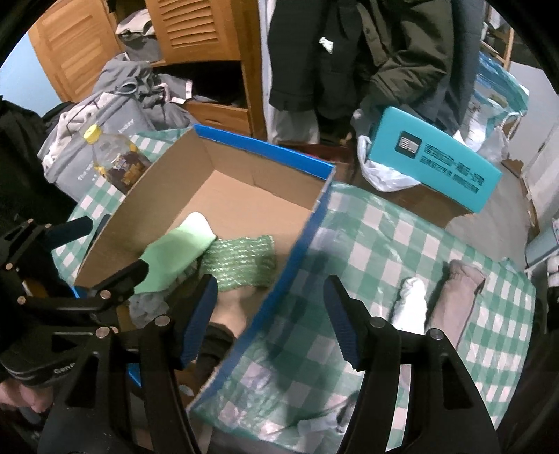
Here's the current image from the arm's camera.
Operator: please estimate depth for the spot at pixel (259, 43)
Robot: about 20.2 in
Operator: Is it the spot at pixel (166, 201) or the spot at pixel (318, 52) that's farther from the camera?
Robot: the spot at pixel (318, 52)
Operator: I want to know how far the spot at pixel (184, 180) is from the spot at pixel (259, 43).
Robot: about 22.1 in
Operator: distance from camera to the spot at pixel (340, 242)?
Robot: about 11.5 in
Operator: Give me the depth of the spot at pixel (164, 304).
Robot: about 9.9 in
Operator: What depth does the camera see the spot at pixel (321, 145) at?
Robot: about 27.3 in
